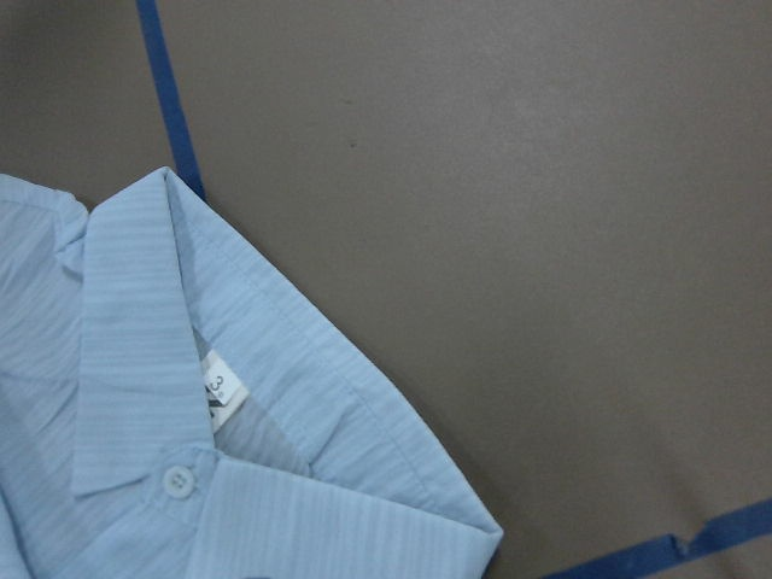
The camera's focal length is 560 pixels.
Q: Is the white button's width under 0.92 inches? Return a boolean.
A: True
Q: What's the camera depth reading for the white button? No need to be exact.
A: Approximately 8 inches
